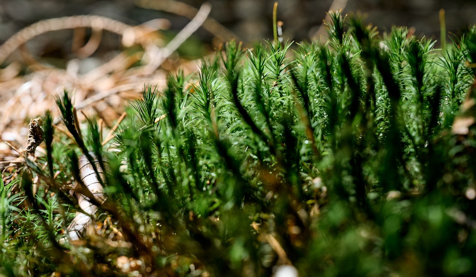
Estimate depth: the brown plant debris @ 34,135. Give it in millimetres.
169mm.

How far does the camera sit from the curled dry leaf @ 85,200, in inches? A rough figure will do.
7in.

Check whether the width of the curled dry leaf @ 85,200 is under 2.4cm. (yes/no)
Yes.

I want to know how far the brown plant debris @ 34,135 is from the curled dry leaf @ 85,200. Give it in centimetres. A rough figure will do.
3cm.

